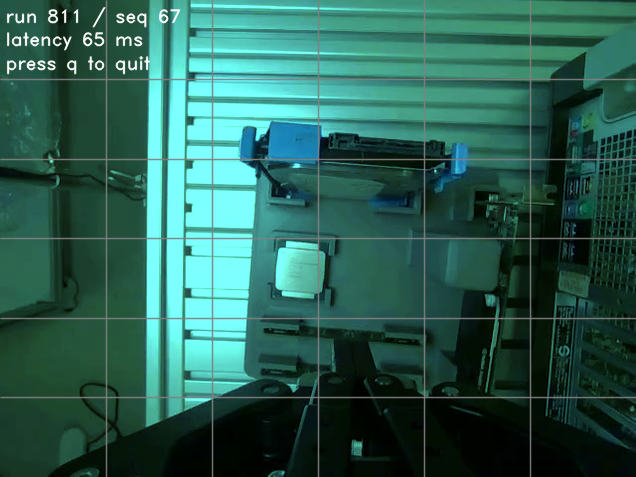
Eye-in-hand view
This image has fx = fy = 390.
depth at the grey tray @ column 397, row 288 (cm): 35.6
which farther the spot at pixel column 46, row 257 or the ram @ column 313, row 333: spot at pixel column 46, row 257
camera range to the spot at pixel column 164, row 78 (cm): 36.2
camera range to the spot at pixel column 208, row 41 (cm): 36.2
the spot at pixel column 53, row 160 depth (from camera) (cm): 55.1
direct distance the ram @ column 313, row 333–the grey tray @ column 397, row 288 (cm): 8.7
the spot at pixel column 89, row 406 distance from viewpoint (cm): 126.0
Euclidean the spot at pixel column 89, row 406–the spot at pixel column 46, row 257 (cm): 51.5
